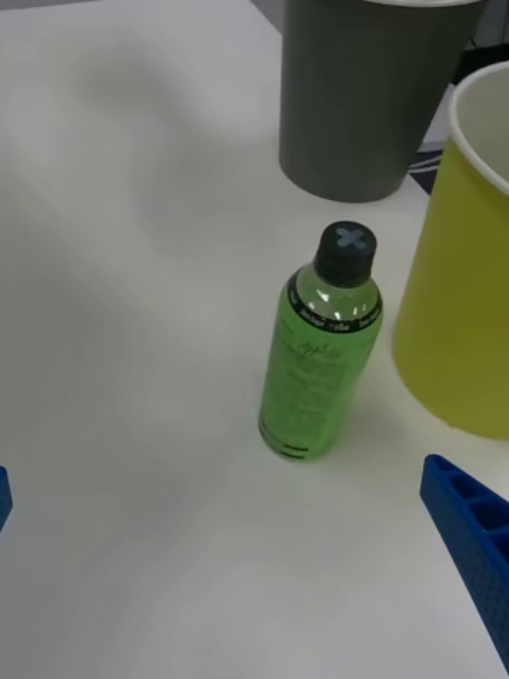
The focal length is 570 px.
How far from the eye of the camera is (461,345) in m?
0.41

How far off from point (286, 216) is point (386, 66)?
0.18 meters

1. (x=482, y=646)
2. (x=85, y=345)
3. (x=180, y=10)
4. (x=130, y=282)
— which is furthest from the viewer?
(x=180, y=10)

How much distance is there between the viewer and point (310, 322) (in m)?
0.32

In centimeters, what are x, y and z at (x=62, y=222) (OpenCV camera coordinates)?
(-20.7, -12.6, 58.9)

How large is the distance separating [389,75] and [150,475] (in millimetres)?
411

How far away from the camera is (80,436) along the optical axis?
436 millimetres

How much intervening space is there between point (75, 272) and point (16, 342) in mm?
98

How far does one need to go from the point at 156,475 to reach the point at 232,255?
9.91 inches

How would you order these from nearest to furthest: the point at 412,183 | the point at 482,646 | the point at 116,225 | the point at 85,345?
1. the point at 482,646
2. the point at 85,345
3. the point at 116,225
4. the point at 412,183

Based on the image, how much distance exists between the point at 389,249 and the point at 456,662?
0.38 meters

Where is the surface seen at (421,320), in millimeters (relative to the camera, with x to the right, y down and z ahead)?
(128, -15, 442)

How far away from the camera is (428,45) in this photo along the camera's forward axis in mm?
490

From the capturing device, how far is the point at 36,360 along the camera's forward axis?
0.47 metres

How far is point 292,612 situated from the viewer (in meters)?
0.38

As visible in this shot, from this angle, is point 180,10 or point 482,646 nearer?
point 482,646

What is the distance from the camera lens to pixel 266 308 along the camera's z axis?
1.779ft

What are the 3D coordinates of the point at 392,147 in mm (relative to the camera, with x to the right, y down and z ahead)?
(145, -202, 593)

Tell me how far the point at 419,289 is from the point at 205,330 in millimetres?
192

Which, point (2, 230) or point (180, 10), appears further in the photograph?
point (180, 10)

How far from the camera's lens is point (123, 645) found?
352mm

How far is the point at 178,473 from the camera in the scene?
1.404ft

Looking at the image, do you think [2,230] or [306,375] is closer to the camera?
[306,375]
